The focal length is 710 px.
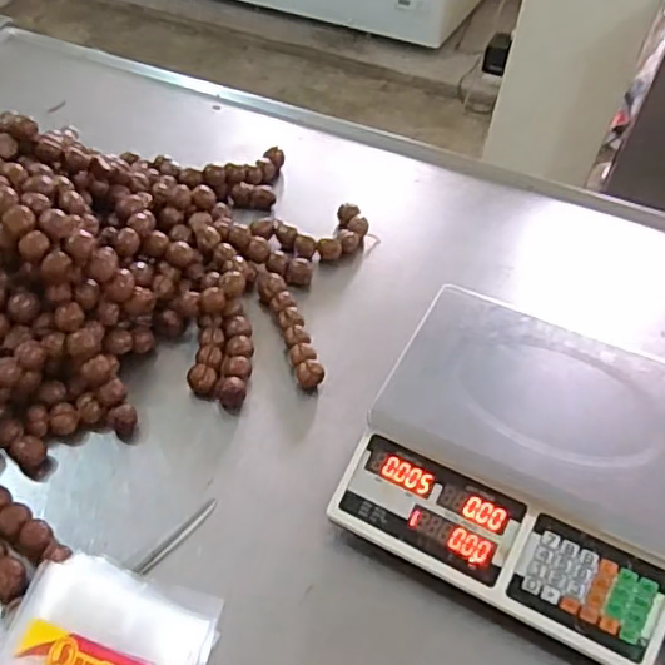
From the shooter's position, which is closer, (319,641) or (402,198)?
(319,641)

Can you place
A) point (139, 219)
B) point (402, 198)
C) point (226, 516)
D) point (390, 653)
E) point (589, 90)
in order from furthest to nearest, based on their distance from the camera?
1. point (589, 90)
2. point (402, 198)
3. point (139, 219)
4. point (226, 516)
5. point (390, 653)

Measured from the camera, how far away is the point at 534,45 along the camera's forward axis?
2.083m

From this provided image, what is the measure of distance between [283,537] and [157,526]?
0.138m

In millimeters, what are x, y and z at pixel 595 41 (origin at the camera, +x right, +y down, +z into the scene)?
(684, -766, 1990)

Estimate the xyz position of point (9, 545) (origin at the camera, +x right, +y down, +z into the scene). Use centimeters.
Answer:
(-33.1, 21.9, 69.4)

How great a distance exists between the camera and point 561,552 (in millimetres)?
705

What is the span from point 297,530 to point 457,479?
0.177 metres

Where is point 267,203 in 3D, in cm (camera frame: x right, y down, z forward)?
(-10.7, -20.6, 113.8)

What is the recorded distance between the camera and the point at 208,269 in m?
0.991

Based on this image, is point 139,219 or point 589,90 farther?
point 589,90

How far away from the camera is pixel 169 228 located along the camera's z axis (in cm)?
100.9

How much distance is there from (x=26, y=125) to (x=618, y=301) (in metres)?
0.854

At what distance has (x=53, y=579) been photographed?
66.8 centimetres

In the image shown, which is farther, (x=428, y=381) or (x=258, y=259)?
(x=258, y=259)

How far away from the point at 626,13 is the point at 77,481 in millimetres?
1830

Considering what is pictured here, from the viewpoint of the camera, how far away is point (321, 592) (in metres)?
0.718

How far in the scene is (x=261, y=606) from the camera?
27.62 inches

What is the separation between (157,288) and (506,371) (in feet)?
1.471

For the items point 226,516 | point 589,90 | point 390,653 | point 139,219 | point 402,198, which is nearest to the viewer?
point 390,653

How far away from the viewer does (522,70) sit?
84.03 inches

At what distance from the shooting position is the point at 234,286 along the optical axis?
931mm

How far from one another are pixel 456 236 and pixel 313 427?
454 millimetres
